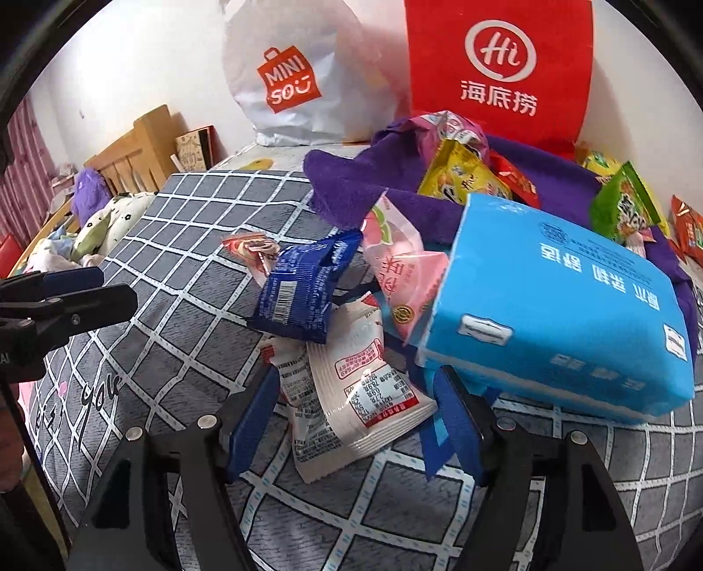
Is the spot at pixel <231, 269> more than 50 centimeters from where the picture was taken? no
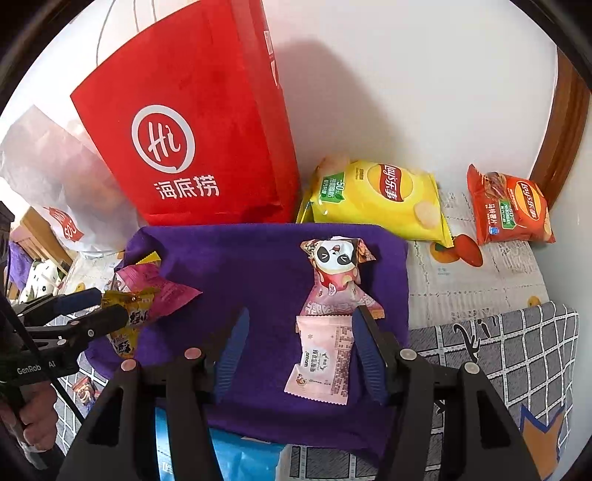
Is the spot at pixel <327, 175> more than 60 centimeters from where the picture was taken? no
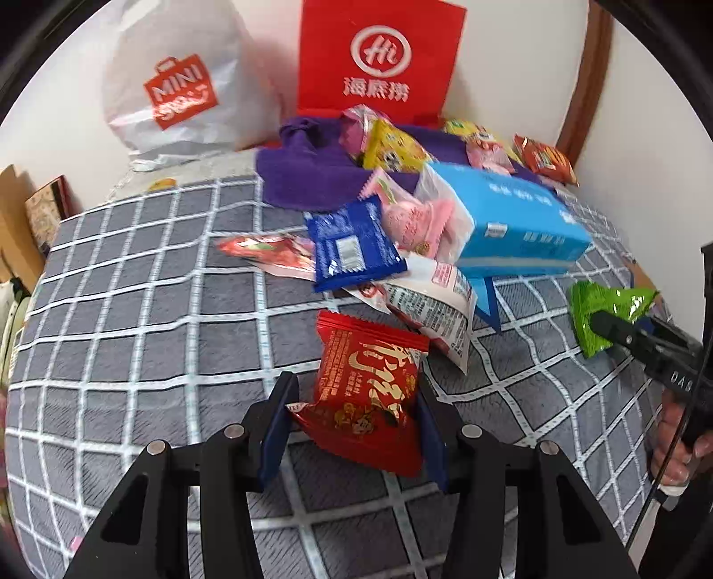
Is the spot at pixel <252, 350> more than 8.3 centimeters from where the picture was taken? yes
